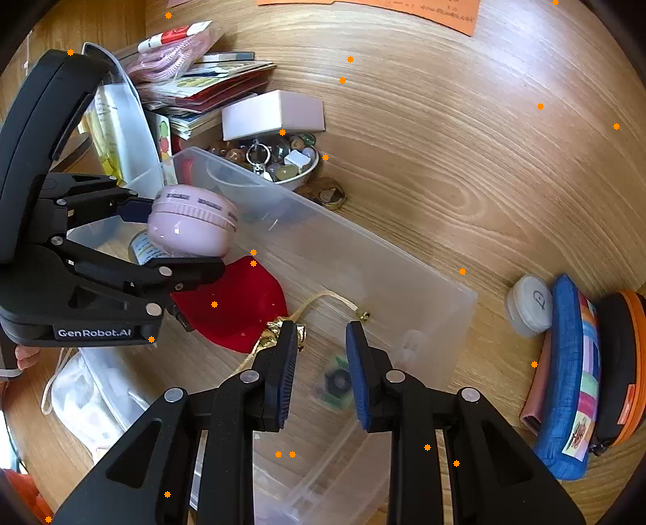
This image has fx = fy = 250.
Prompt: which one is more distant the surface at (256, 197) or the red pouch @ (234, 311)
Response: surface at (256, 197)

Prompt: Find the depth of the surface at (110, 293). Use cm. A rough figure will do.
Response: 7

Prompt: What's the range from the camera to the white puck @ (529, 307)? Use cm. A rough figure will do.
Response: 18

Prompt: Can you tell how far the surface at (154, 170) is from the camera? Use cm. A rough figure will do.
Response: 17

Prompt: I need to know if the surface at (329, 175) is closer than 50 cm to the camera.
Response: yes

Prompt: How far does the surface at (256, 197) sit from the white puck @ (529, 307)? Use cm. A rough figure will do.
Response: 27

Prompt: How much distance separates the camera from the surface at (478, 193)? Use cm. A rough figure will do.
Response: 19

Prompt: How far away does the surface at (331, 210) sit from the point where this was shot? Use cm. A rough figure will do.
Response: 26

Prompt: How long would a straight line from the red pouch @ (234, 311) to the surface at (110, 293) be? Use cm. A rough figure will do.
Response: 9

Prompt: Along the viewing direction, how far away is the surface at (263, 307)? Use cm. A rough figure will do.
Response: 16

